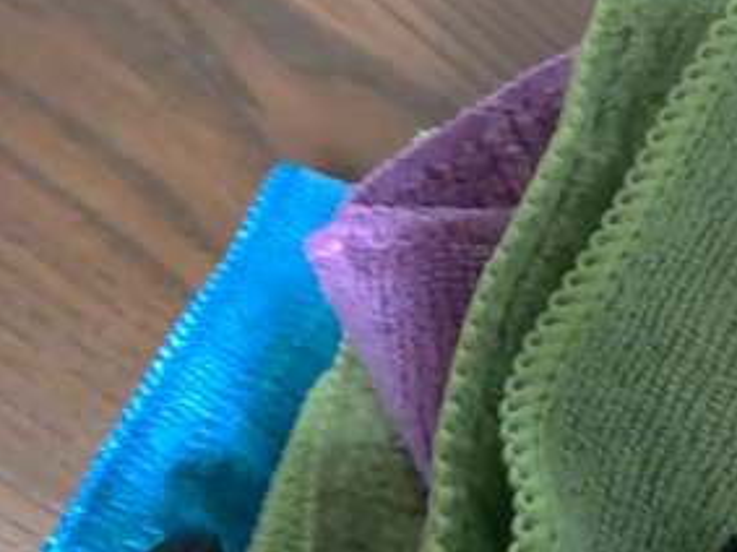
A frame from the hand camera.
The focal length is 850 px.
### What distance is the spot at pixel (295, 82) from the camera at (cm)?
22.3cm.

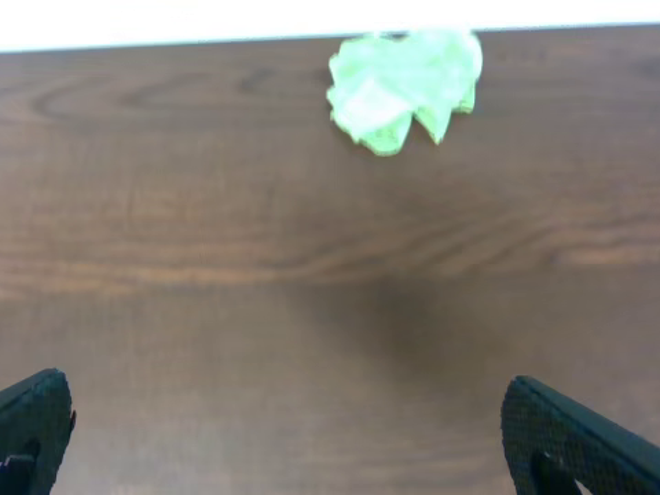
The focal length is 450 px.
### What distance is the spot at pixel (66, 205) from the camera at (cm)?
41.0cm.

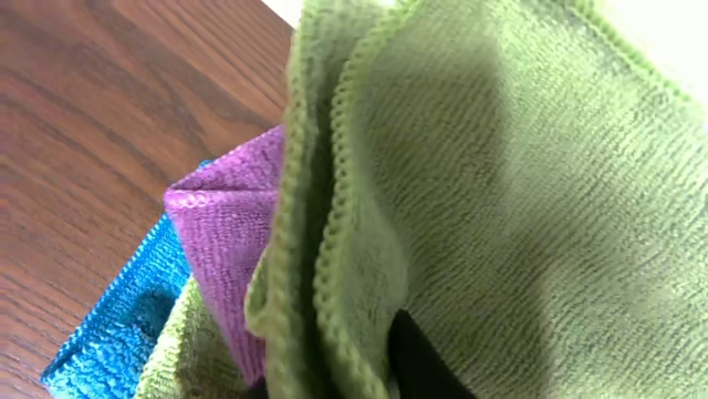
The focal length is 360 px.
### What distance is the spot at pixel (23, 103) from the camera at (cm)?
17.4cm.

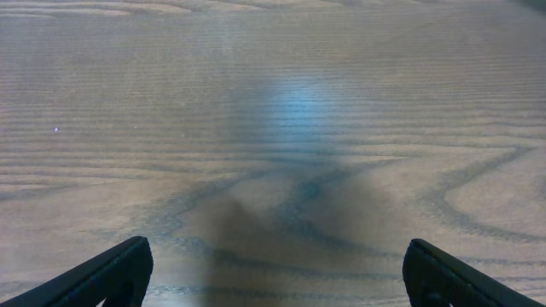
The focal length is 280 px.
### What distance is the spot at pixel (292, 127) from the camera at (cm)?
22.9cm.

